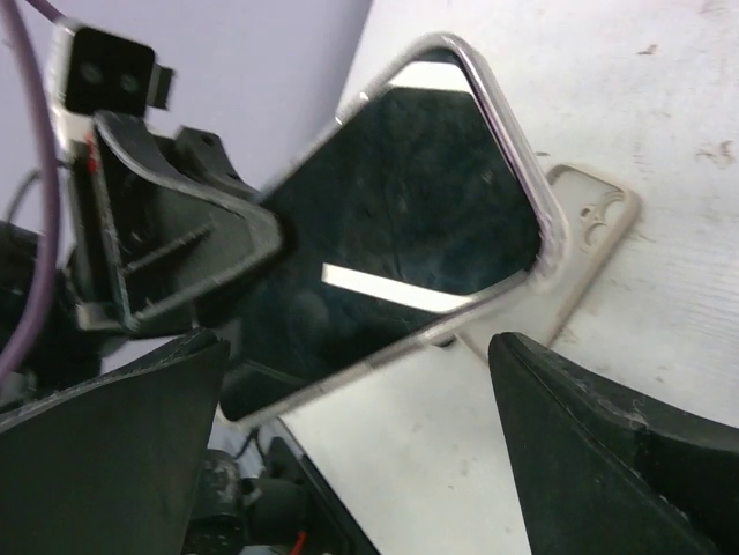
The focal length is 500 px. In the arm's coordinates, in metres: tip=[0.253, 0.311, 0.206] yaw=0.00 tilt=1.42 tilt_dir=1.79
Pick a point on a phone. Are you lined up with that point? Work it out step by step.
Phone: pixel (415, 207)
Spot straight below the gripper: (355, 338)
Offset right in the image ≈ 0.033 m
Offset up in the image ≈ 0.027 m
Image right, in the arm's axes = (cos(yaw), sin(yaw)) = (cos(0.00), sin(0.00)) = (1.000, 0.000)
Image up, in the arm's axes = (-sin(yaw), cos(yaw)) = (0.000, 1.000)
Move = offset right × image right + offset up × image up = 0.033 × (1.000, 0.000) + 0.027 × (0.000, 1.000) = (0.033, 0.027) m
Goal = tip + move = (0.253, 0.311) + (0.033, 0.027) = (0.286, 0.338) m
Length of the move = √(0.033² + 0.027²) = 0.043 m
Lined up (within 0.02 m)? 0.043 ≥ 0.02, so no
